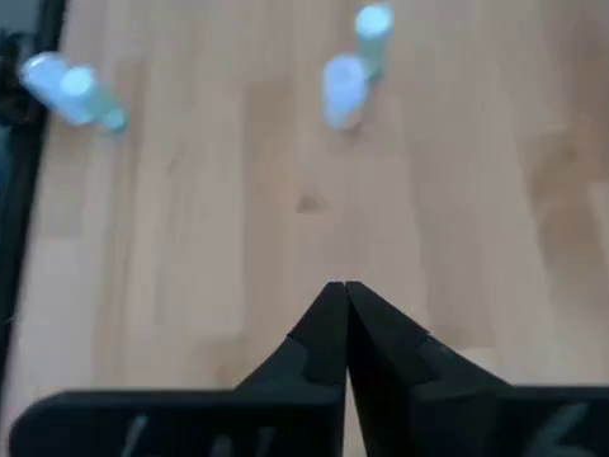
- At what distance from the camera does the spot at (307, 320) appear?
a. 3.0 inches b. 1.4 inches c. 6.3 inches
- a. 3.0 inches
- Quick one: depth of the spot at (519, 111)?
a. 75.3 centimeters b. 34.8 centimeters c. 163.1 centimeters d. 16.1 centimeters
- b. 34.8 centimeters
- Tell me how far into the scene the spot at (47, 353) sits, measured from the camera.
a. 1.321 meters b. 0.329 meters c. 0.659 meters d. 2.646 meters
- b. 0.329 meters
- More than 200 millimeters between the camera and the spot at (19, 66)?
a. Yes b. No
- a. Yes
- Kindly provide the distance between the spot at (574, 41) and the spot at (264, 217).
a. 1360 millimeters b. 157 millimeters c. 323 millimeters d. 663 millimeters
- c. 323 millimeters
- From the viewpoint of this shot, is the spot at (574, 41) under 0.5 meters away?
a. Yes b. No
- a. Yes
